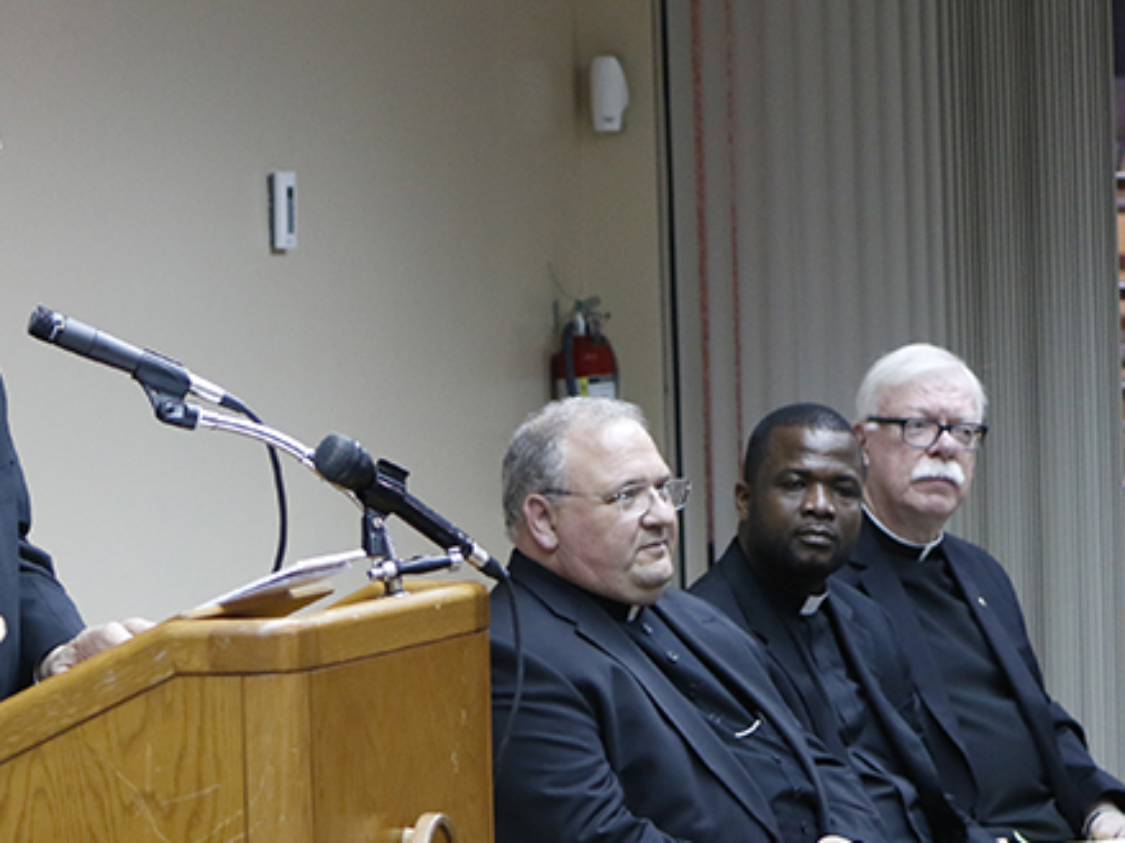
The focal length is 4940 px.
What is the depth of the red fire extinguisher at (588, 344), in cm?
740.9
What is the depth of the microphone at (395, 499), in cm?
437.5
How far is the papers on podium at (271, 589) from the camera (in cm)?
435.5
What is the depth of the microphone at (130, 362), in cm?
434.5
